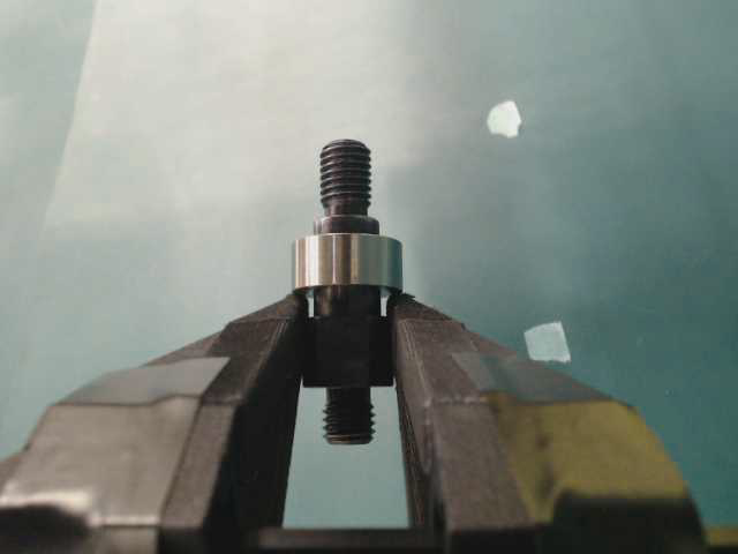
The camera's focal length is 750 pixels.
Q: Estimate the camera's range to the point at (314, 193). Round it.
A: about 27 cm
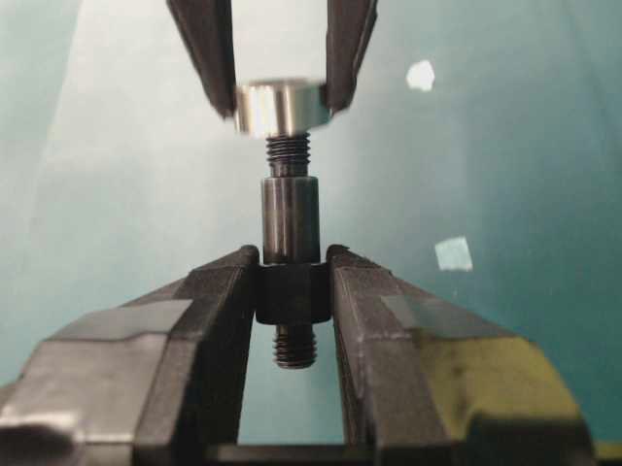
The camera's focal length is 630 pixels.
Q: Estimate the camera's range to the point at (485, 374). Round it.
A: about 7 cm
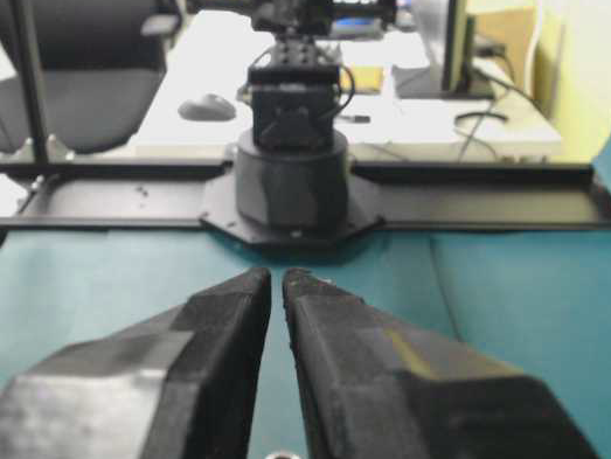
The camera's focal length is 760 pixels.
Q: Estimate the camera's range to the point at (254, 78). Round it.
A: about 61 cm
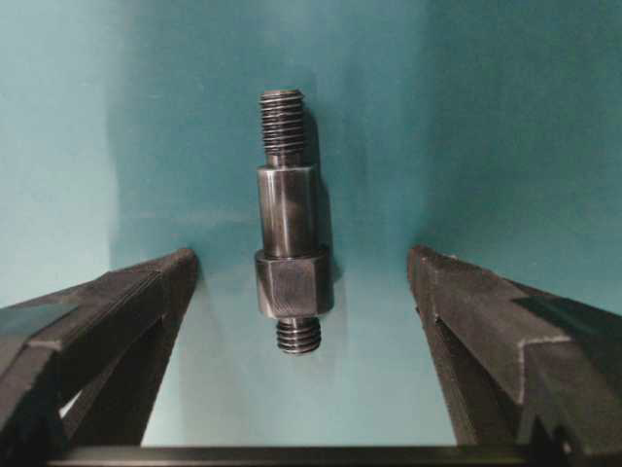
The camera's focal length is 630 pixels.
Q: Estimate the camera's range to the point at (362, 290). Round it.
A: about 17 cm
